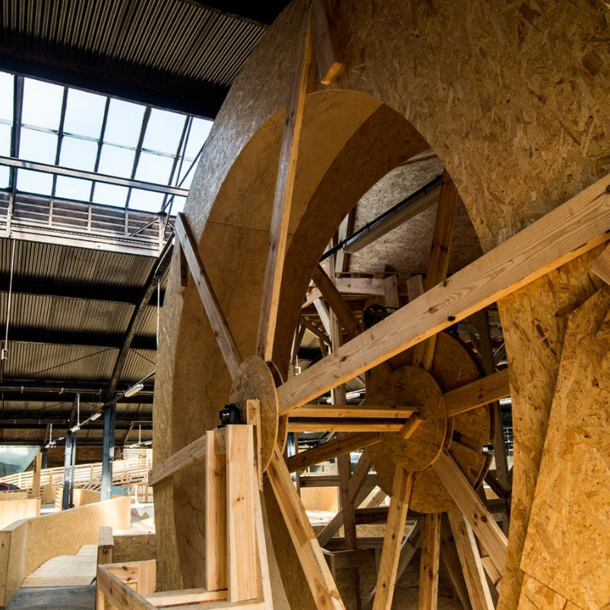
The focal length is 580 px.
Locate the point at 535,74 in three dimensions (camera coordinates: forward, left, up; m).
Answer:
(2.19, -0.83, 0.83)

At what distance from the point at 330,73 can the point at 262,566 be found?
2.95 m

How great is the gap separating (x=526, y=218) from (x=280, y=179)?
206 cm

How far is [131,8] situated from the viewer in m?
5.34

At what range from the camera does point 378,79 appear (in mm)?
3142

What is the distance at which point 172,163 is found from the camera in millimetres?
14434

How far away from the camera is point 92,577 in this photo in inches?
446

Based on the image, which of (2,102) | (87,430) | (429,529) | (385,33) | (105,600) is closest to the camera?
(385,33)

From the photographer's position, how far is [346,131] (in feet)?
16.6

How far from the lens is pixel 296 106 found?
12.7ft

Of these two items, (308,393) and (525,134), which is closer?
(525,134)

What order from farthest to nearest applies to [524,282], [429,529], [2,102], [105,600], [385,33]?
1. [2,102]
2. [429,529]
3. [105,600]
4. [385,33]
5. [524,282]

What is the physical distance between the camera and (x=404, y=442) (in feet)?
16.5

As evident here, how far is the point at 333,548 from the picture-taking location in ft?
26.6

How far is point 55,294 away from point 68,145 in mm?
4287

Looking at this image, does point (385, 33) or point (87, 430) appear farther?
point (87, 430)

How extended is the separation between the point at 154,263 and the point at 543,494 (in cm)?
1478

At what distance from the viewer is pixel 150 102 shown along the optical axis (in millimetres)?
6282

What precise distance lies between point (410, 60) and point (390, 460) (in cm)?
380

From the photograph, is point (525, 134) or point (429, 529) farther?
point (429, 529)

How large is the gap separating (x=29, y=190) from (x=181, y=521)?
1187 centimetres

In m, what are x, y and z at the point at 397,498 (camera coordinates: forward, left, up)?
(5.01, -0.80, -1.68)

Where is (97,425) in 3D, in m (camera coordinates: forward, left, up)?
(33.74, 12.42, -7.19)
